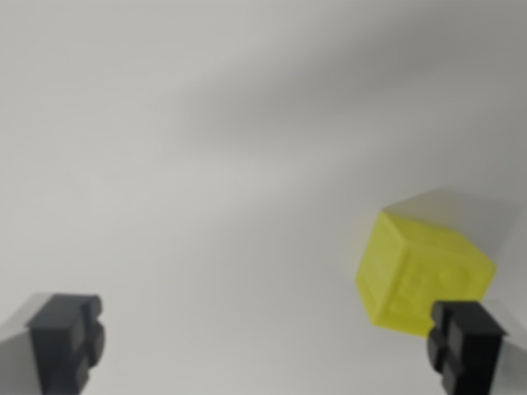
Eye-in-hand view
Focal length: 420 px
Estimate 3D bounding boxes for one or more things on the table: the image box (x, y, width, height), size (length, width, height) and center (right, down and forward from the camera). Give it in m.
- yellow cube: [356, 211, 140, 126], [0.055, 0.055, 0.053], [0.092, 0.045, 0.253] m

